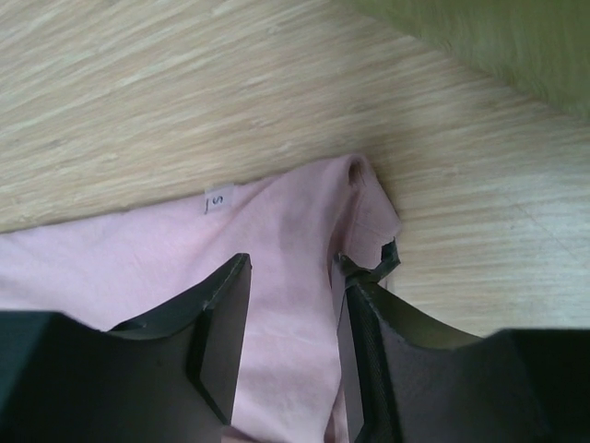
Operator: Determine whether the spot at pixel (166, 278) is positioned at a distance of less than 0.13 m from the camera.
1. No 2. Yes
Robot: 1.
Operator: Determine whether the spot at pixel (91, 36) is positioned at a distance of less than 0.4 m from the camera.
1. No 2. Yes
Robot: 2.
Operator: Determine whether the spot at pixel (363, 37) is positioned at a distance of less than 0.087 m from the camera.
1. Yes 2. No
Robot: 2.
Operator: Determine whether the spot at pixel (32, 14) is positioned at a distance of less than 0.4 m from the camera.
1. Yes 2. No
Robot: 1.
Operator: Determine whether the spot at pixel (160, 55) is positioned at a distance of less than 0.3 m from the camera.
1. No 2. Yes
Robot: 2.
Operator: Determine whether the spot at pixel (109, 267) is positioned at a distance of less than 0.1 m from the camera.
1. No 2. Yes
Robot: 1.
